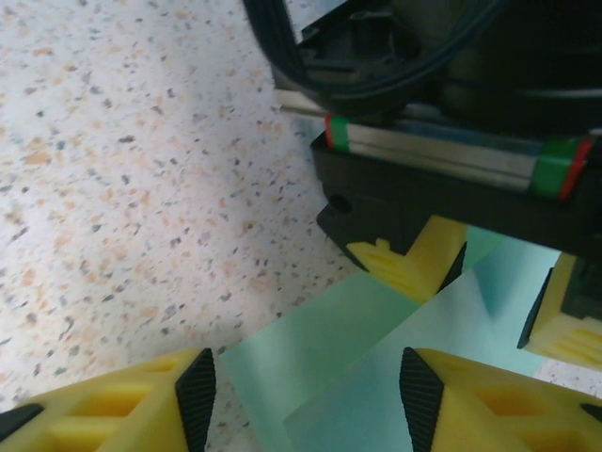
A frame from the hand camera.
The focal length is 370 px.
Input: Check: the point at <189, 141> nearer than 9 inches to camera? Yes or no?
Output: yes
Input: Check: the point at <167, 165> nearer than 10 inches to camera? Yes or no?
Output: yes
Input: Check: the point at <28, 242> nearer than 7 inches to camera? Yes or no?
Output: yes
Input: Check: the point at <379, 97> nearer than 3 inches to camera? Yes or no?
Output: yes
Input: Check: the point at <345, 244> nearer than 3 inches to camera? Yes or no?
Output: no
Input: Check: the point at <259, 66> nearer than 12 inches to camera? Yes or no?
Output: yes
